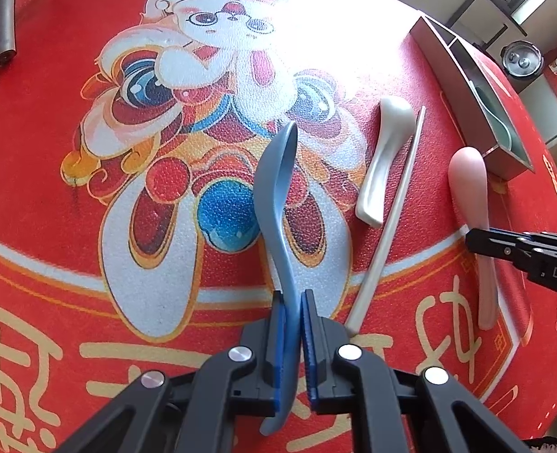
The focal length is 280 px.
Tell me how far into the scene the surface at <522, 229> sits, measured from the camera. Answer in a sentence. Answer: From the viewpoint of this photo, the surface at <522, 229> is 23.3 centimetres away.
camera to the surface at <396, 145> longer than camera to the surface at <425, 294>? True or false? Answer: True
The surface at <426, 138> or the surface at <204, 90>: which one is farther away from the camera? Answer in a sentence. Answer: Seen from the camera, of the surface at <426, 138> and the surface at <204, 90> the further one is the surface at <426, 138>.
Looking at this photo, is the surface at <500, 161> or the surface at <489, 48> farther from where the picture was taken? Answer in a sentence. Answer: Comparing the surface at <489, 48> and the surface at <500, 161>, the more distant object is the surface at <489, 48>.
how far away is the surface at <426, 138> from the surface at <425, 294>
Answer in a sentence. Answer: Measured in 3D, the distance from the surface at <425, 294> to the surface at <426, 138> is 14.2 centimetres.
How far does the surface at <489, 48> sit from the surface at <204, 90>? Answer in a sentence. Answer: The real-world distance between the surface at <204, 90> and the surface at <489, 48> is approximately 189.5 centimetres.
